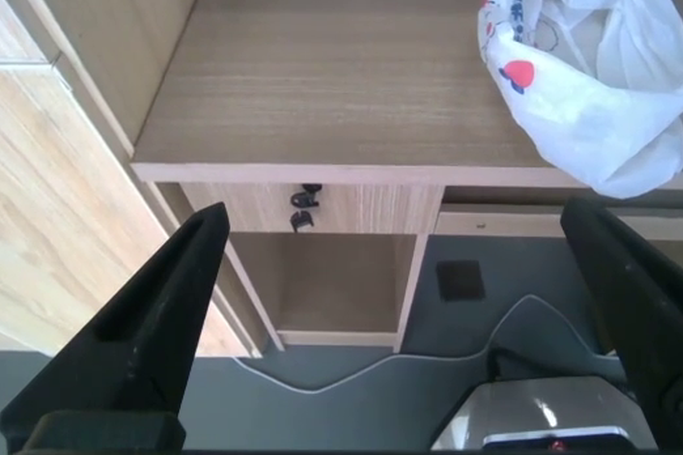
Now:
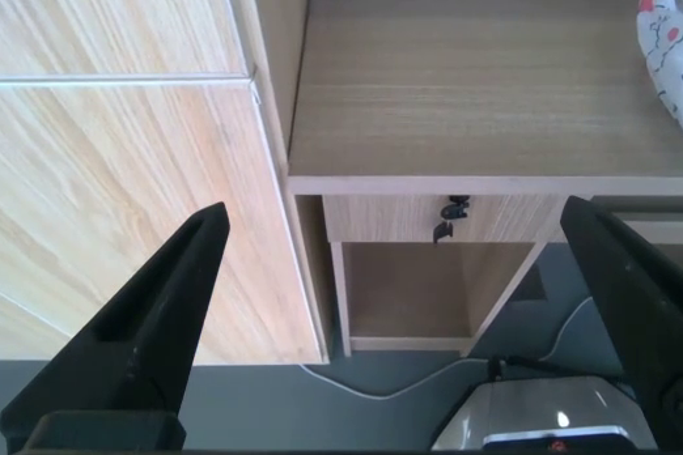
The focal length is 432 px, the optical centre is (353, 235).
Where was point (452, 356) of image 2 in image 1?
[384, 351]
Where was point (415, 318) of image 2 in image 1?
[341, 312]
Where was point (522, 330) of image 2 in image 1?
[455, 327]
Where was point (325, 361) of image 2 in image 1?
[255, 355]
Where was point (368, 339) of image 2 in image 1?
[296, 333]
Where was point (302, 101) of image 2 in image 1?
[164, 91]
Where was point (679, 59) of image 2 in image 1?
[493, 53]
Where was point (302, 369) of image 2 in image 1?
[237, 363]
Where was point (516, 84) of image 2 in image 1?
[377, 77]
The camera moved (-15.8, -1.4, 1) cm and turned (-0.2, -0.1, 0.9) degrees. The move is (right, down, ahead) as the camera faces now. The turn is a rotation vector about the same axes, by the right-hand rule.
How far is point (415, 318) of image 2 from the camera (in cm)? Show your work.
Same point in image 1: (341, 312)
Lens distortion: small
Corrected for the turn = (341, 312) rotated by (0.2, 0.1, -0.9) degrees = (343, 311)
Shift in x = 343 - 415 = -72 px
Pixels from centre = 343 - 353 = -10 px
Depth = (focal length * move right - pixels from centre * move ahead) / shift = (432 * (-15.8) - (-10) * 1) / (-72) = (-6825.6 - (-10)) / (-72) = -6815.6 / (-72) = 94.7 cm
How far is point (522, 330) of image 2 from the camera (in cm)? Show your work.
Same point in image 1: (455, 327)
Lens distortion: small
Corrected for the turn = (455, 327) rotated by (0.2, 0.1, -0.9) degrees = (457, 324)
Shift in x = 457 - 522 = -65 px
Pixels from centre = 457 - 353 = 104 px
Depth = (focal length * move right - pixels from centre * move ahead) / shift = (432 * (-15.8) - 104 * 1) / (-65) = (-6825.6 - 104) / (-65) = -6929.6 / (-65) = 106.6 cm
